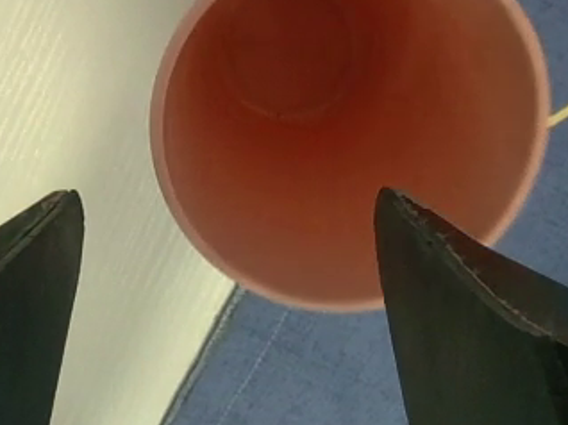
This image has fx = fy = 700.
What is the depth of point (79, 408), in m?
0.311
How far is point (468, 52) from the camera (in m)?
0.180
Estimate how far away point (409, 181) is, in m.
0.203
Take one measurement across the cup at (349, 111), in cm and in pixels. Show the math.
Real size ≈ 8.5 cm
Endpoints: (172, 214), (522, 12)
Size in pixels = √((522 − 172)² + (214 − 12)²) = 404 px
